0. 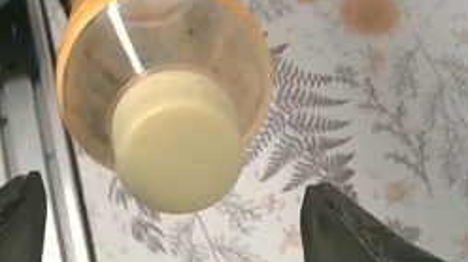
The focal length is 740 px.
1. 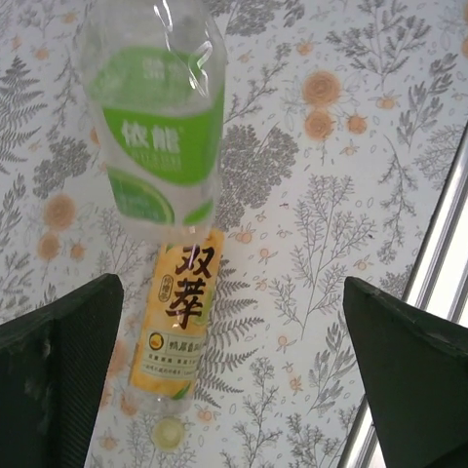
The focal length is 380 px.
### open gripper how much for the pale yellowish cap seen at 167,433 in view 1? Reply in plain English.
The pale yellowish cap seen at 167,433 in view 1 has a width of 2.8 cm.

